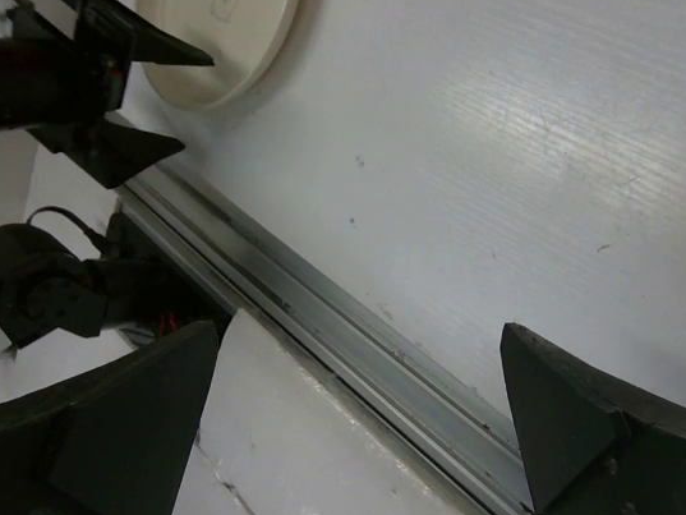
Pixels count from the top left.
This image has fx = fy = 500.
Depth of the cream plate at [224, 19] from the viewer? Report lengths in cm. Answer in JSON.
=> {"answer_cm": 42}
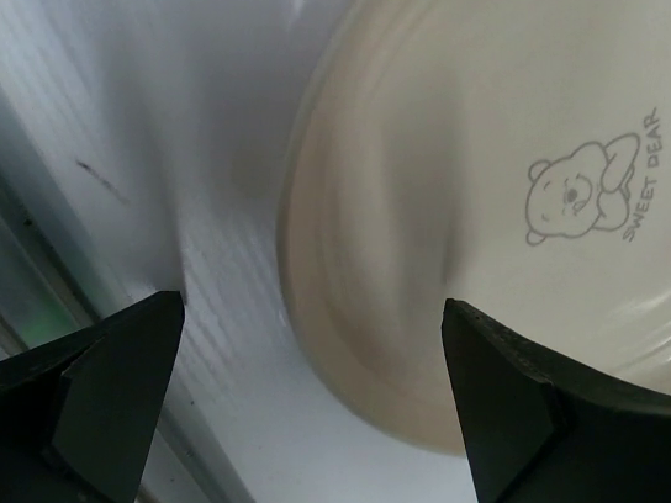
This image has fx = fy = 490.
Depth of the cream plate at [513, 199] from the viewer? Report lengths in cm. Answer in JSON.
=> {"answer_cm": 15}
